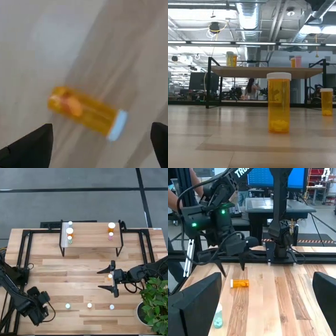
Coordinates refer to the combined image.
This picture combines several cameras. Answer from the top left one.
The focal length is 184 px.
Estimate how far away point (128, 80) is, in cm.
16.0
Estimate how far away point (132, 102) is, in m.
0.16
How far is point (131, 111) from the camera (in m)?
0.16
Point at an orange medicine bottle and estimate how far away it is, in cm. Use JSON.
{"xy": [86, 112], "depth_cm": 15.4}
